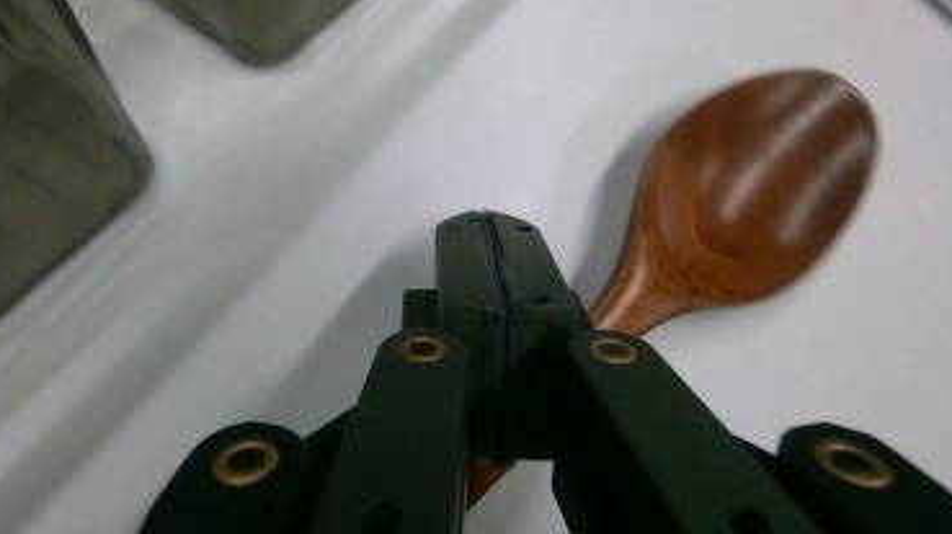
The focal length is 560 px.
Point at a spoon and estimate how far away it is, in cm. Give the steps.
Location: (762, 161)
Endpoints: (706, 307), (795, 70)
Span in the image = √((795 - 706)² + (307 - 70)²) = 253 px
Real span ≈ 5.1 cm
Distance from the camera = focal length · real span / span in the image = 560 · 5.1 / 253 = 11.3 cm
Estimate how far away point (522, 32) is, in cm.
14.8
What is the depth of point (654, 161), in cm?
11.7
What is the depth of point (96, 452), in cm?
9.6
